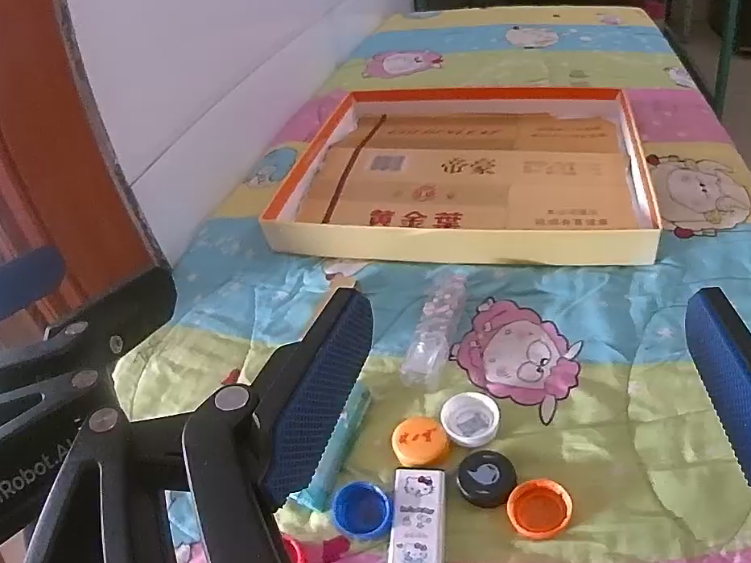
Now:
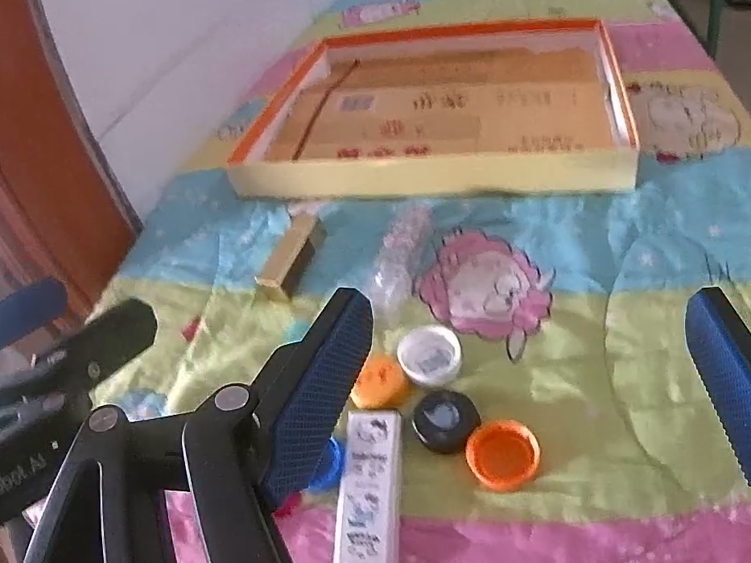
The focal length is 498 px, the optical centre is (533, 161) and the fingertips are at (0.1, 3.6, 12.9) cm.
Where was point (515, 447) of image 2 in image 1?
[549, 502]
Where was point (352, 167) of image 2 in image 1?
[388, 232]
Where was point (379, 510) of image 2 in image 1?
[427, 557]
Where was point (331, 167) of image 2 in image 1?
[367, 231]
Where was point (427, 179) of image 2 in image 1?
[461, 248]
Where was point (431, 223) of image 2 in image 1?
[466, 292]
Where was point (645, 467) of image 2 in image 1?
[663, 519]
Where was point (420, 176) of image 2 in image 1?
[454, 245]
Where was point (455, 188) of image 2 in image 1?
[487, 258]
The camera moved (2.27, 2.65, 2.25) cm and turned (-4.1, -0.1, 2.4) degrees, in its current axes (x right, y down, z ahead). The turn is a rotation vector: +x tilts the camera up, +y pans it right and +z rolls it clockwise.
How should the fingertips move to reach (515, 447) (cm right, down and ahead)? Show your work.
In image 1: (549, 502)
Lens distortion: too large to triangulate
Depth ≈ 19.1 cm
Right of the camera ≈ -0.8 cm
Down from the camera ≈ 12.5 cm
Offset = (right, down, depth) − fingertips = (-0.8, 12.5, 19.1) − (0.1, 3.6, 12.9) = (-0.9, 8.9, 6.2) cm
If I closed now, would that point be between the fingertips? no
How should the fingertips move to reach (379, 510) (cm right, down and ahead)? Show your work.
In image 1: (427, 557)
Lens distortion: too large to triangulate
Depth ≈ 16.0 cm
Right of the camera ≈ -6.3 cm
Down from the camera ≈ 14.3 cm
Offset = (right, down, depth) − fingertips = (-6.3, 14.3, 16.0) − (0.1, 3.6, 12.9) = (-6.4, 10.7, 3.1) cm
If I closed now, would that point be between the fingertips? no
